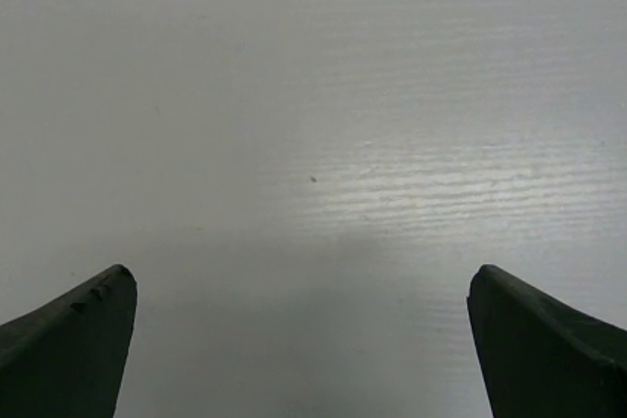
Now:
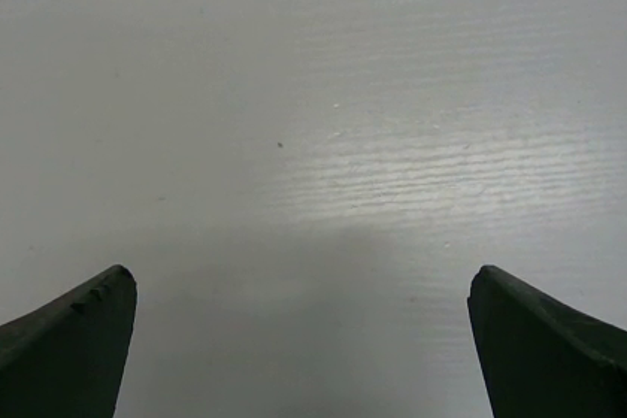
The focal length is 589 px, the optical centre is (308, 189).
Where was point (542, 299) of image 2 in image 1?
on the gripper
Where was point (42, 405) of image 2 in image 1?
on the gripper
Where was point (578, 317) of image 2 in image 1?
on the gripper
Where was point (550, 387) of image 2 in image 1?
on the gripper
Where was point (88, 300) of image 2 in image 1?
on the gripper
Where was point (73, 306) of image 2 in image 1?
on the gripper
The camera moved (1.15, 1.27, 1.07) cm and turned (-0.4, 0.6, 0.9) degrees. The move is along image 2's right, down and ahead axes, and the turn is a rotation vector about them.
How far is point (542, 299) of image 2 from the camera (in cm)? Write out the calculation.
In image 1: it moves with the camera, so can't triangulate
Estimated depth ≈ 11.6 cm
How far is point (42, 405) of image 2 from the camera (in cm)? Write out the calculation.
In image 1: it moves with the camera, so can't triangulate
Estimated depth ≈ 9.6 cm
